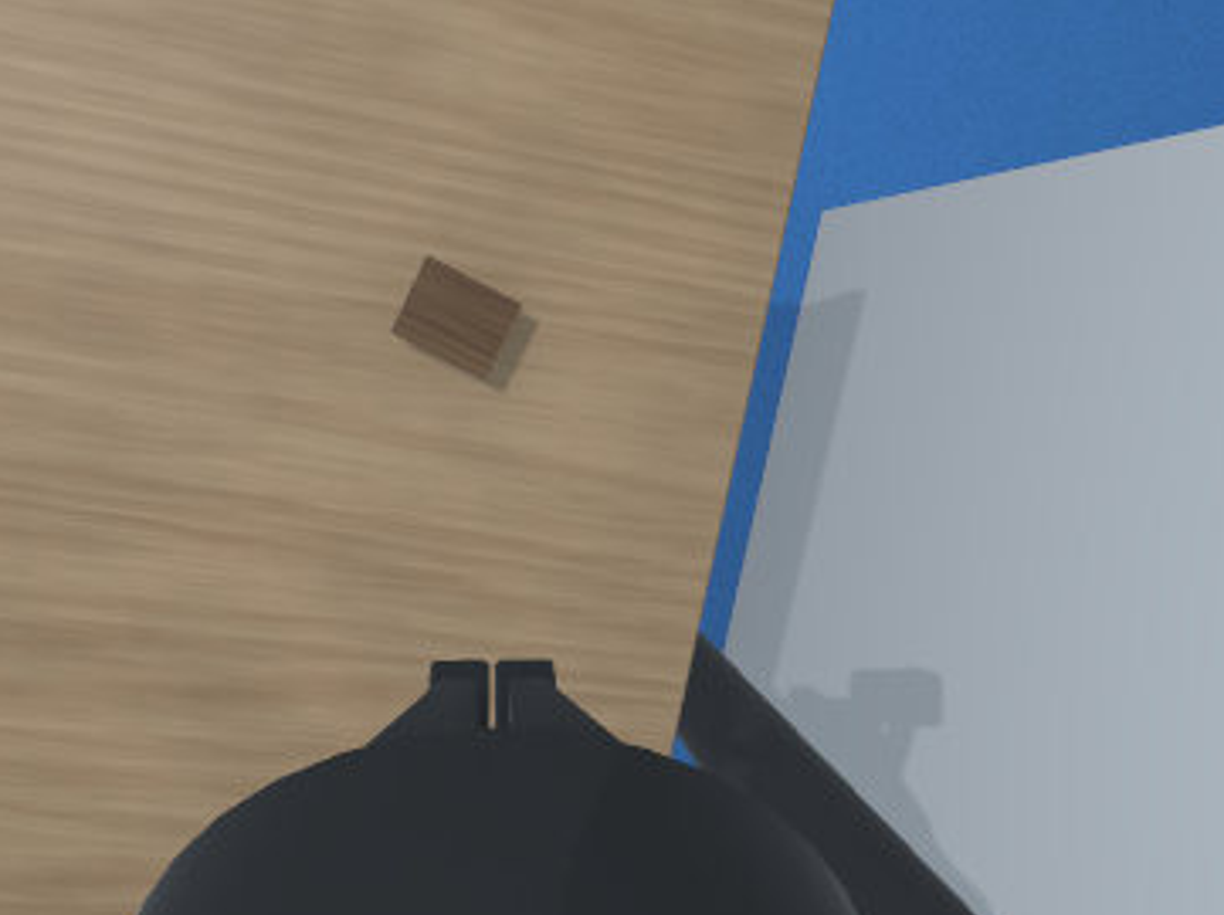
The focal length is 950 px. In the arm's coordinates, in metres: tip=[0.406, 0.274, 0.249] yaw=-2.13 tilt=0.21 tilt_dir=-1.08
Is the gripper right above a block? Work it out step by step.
Block: pixel (456, 316)
Where the gripper would land: (420, 439)
Gap right in the picture ≈ 0.017 m
Gap up in the picture ≈ 0.058 m
Picture right, in the arm's axes = (cos(yaw), sin(yaw)) = (cos(-2.13), sin(-2.13)) = (-0.531, -0.848)
Picture up, in the arm's axes = (-sin(yaw), cos(yaw)) = (0.848, -0.531)
Move = gap right · picture right + gap up · picture up = 0.017 · (-0.531, -0.848) + 0.058 · (0.848, -0.531) = (0.040, -0.045) m
New position = tip + move = (0.406, 0.274) + (0.040, -0.045) = (0.446, 0.229) m
Distance to move = √(0.040² + (-0.045)²) = 0.060 m
Lined up (within 0.02 m)? 0.060 ≥ 0.02, so no
